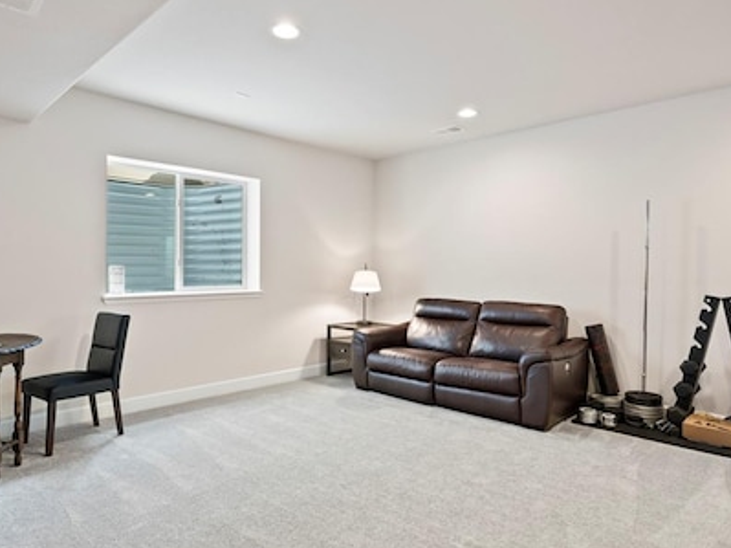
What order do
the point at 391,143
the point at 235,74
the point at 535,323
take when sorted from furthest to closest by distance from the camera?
the point at 391,143 > the point at 535,323 > the point at 235,74

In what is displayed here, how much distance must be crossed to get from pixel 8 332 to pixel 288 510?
8.42 feet

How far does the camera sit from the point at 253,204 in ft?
17.3

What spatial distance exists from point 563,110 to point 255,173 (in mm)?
3006

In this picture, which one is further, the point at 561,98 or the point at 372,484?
the point at 561,98

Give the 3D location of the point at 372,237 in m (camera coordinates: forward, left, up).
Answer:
(6.50, -0.10, 0.47)

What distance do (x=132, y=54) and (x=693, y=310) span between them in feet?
14.8

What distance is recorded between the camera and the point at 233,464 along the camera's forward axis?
3.17m

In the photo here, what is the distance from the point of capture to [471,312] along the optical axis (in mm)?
5166

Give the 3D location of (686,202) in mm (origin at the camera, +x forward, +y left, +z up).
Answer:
(4065, -2587, 578)

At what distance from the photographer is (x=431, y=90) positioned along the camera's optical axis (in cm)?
394

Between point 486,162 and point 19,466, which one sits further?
point 486,162

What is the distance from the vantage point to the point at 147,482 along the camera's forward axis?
2900mm

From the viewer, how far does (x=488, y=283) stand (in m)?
5.35

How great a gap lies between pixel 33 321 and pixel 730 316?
5.08 m

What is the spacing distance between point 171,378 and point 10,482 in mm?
1683

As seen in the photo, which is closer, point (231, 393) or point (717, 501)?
point (717, 501)

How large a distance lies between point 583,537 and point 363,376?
2970 millimetres

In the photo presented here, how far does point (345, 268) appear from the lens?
6134 mm

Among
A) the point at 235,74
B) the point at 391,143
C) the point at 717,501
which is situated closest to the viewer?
the point at 717,501

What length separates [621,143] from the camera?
4421 mm

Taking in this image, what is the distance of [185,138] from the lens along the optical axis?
15.3 ft

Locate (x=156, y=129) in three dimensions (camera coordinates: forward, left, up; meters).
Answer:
(4.46, 1.84, 1.28)
